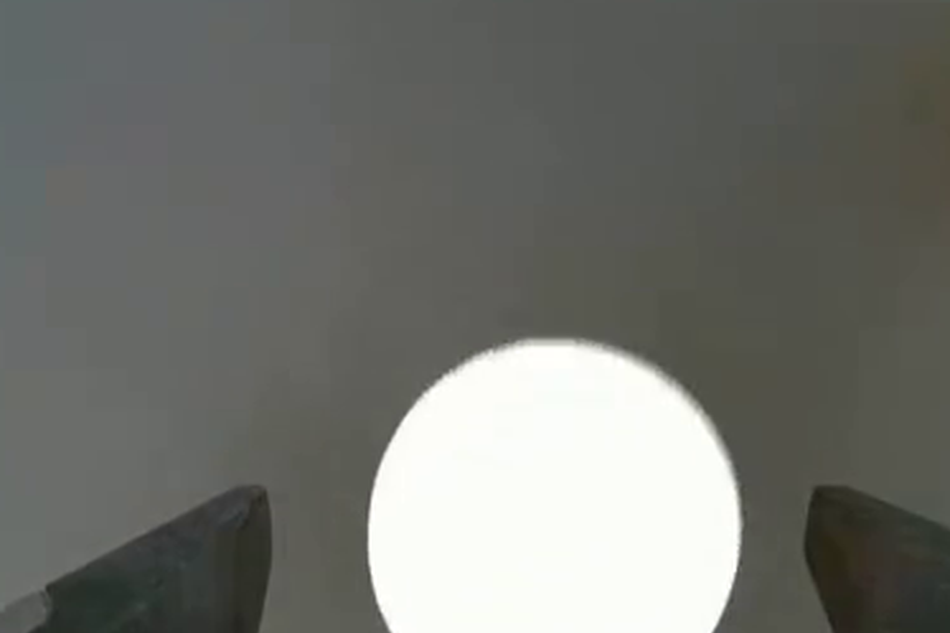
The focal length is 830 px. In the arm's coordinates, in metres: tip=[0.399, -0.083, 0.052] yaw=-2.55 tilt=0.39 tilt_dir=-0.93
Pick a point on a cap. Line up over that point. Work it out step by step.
Cap: at (557, 532)
Where the gripper would land: (534, 530)
Offset right in the picture ≈ 0.002 m
Offset up in the picture ≈ 0.001 m
Picture right, in the arm's axes = (cos(yaw), sin(yaw)) = (cos(-2.55), sin(-2.55)) = (-0.830, -0.558)
Picture up, in the arm's axes = (-sin(yaw), cos(yaw)) = (0.558, -0.830)
Move = offset right × picture right + offset up × picture up = 0.002 × (-0.830, -0.558) + 0.001 × (0.558, -0.830) = (-0.001, -0.002) m
Goal = tip + move = (0.399, -0.083) + (-0.001, -0.002) = (0.398, -0.085) m
Length of the move = √((-0.001)² + (-0.002)²) = 0.002 m
Lined up before moving (within 0.02 m)? 0.002 < 0.02, so yes
